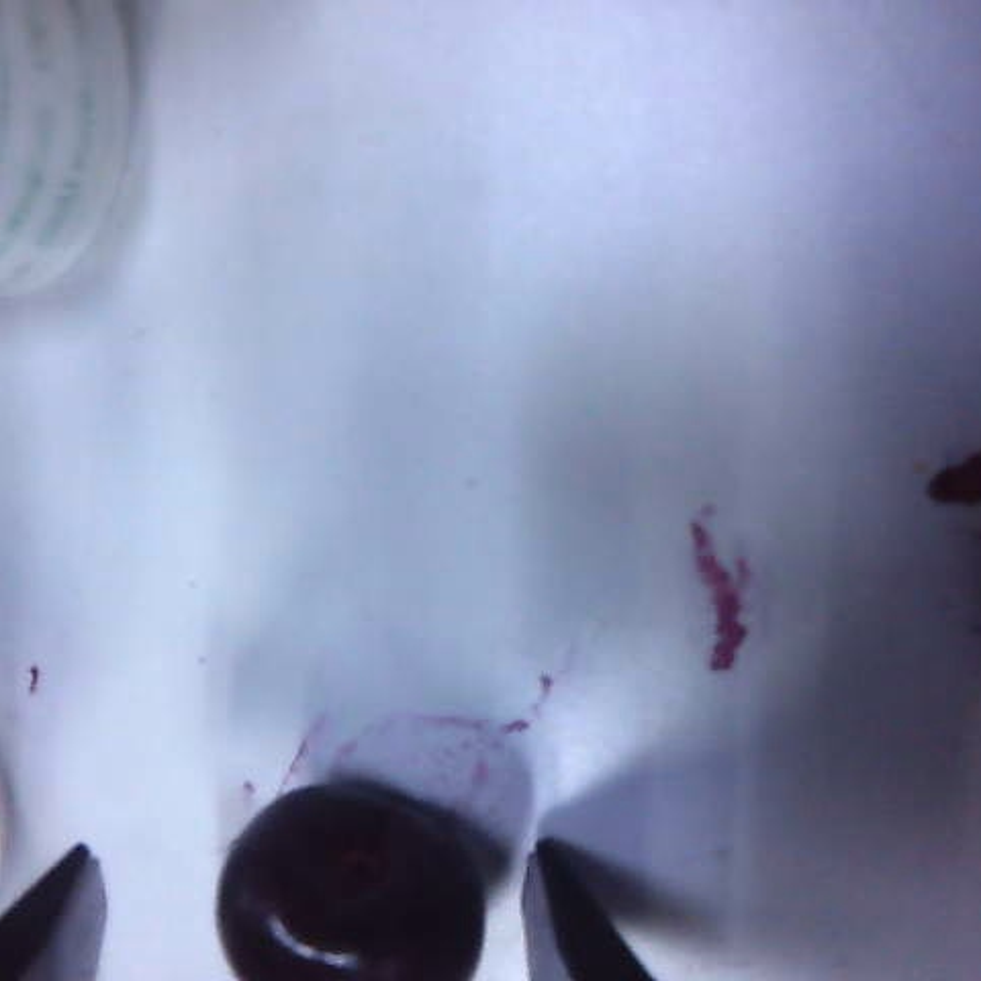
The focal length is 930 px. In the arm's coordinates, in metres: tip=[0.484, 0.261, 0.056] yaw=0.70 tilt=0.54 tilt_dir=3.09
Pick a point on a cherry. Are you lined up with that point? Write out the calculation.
Cherry: pixel (348, 892)
Going straight down, the gripper lands at: (315, 849)
Gap right in the image ≈ 0.004 m
Gap up in the image ≈ -0.002 m
Image right, in the arm's axes = (cos(yaw), sin(yaw)) = (cos(0.70), sin(0.70)) = (0.765, 0.644)
Image up, in the arm's axes = (-sin(yaw), cos(yaw)) = (-0.644, 0.765)
Move = gap right * image right + gap up * image up = 0.004 * (0.765, 0.644) + (-0.002) * (-0.644, 0.765) = (0.004, 0.001) m
Target = tip + move = (0.484, 0.261) + (0.004, 0.001) = (0.488, 0.262) m
Length of the move = sqrt(0.004^2 + 0.001^2) = 0.004 m
Lined up (within 0.02 m)? 0.004 < 0.02, so yes
